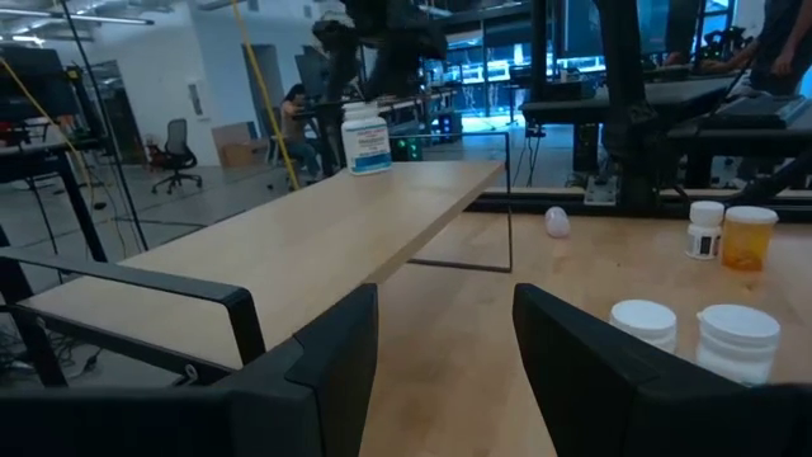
How far ahead of the fingertips, along the approach axis, is the bottle at (368, 137)?
Answer:
39 centimetres
how much do we shift the wrist sideways to center the fingers on the bottle at (368, 137)
Answer:
Left 6 centimetres
